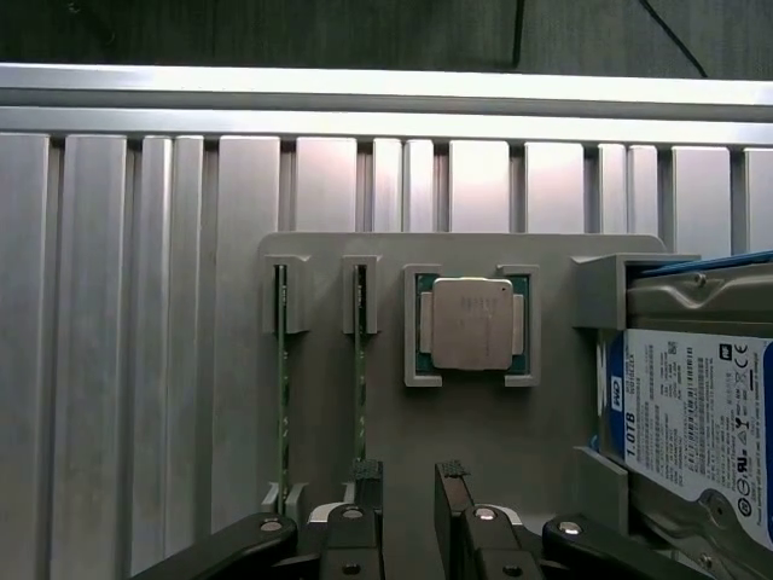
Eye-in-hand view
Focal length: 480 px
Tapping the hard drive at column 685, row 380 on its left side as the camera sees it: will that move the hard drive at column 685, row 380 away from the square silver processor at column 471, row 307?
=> yes
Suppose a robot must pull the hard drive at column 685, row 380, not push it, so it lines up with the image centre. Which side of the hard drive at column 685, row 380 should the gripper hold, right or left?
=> left
